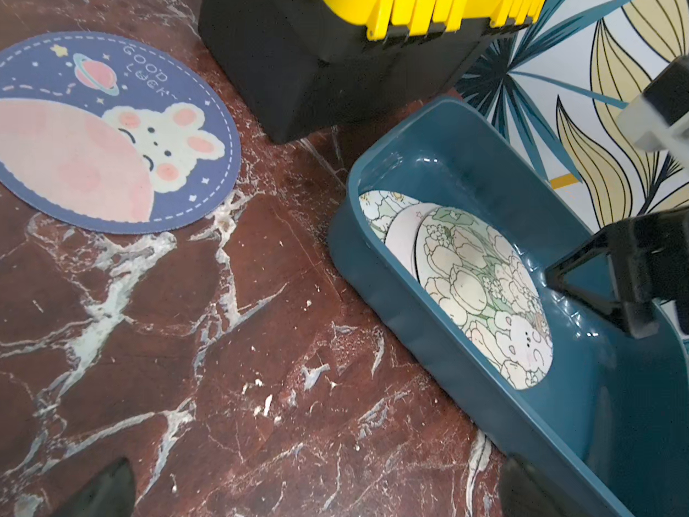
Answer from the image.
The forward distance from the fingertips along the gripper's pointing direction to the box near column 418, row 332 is 15.7 cm.
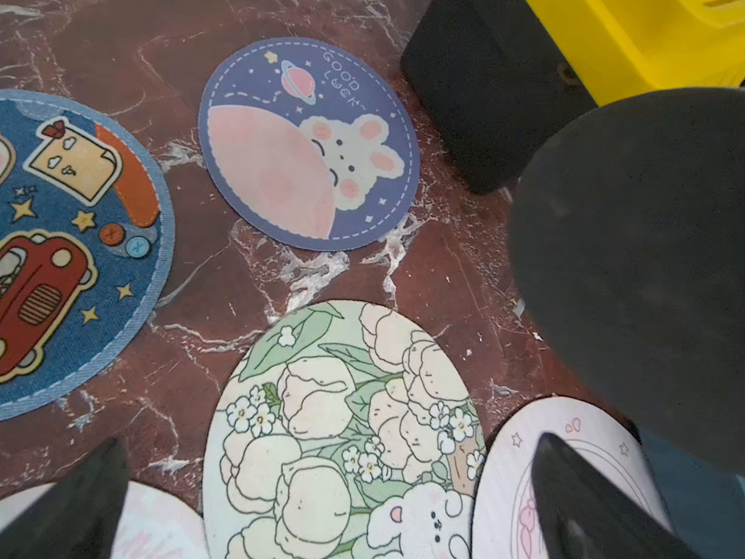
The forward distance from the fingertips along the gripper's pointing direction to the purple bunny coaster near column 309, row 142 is 24.5 cm.
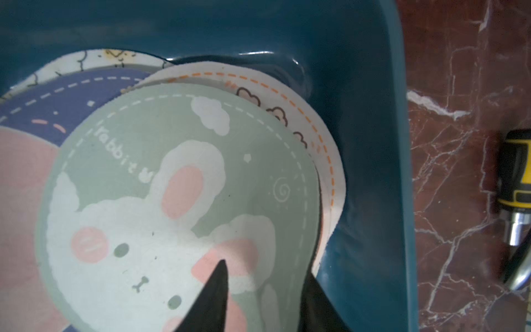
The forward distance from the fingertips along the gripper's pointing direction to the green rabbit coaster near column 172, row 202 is 3.3 cm.
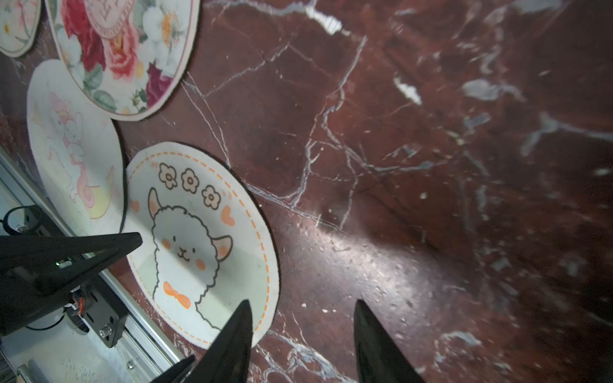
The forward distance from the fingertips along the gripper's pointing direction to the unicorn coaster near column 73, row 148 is 15.1 cm.
